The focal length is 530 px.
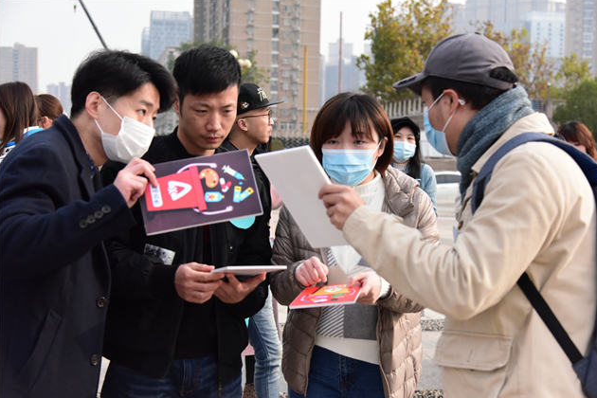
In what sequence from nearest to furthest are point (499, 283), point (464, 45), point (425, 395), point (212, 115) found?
point (499, 283) → point (464, 45) → point (212, 115) → point (425, 395)

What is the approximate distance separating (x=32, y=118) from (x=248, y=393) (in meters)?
2.79

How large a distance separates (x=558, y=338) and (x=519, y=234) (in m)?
0.36

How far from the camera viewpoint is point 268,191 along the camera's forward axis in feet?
10.2

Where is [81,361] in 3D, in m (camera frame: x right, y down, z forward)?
(-0.77, 0.58, 1.90)

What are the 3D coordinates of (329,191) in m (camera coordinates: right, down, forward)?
(0.11, -0.02, 1.83)

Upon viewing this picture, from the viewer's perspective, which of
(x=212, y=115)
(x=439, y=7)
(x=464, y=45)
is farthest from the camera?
(x=439, y=7)

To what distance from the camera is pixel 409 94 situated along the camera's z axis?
39.6 meters

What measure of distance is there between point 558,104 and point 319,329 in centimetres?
4445

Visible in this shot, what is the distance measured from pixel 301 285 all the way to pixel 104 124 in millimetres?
1077

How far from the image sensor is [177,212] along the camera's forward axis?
194cm

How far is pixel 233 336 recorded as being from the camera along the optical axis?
2330 millimetres

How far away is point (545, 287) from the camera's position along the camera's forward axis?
5.23 feet

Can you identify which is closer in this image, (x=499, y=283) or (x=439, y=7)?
(x=499, y=283)

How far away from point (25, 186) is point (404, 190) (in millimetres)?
1646

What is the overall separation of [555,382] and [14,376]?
1.70 meters

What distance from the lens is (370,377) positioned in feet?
7.84

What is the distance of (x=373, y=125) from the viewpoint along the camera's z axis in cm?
259

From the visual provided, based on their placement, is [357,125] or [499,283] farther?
[357,125]

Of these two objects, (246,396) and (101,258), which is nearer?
(101,258)

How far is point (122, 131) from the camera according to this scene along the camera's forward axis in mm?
2074

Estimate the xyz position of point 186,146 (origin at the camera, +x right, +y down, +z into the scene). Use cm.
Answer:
(-52, -24, 247)

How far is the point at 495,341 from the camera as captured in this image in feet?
5.40
